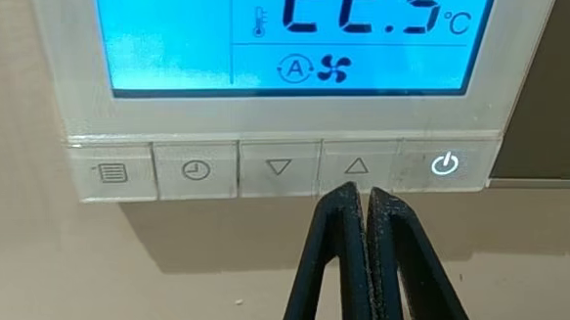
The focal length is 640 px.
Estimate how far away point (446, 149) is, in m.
0.131
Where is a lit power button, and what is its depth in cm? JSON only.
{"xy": [446, 165], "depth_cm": 13.4}
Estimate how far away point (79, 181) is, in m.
0.126
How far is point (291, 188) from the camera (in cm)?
13.4
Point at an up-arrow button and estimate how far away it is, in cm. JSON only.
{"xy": [356, 163], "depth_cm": 13.2}
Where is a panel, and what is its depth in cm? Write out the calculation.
Position in the image: (48, 15)
Opposite edges: (41, 34), (541, 34)
Size in pixels = 541 − 41 = 500 px
Real size ≈ 8.6 cm
Distance = focal length × real size / size in pixels = 640 × 8.6 / 500 = 11.0 cm
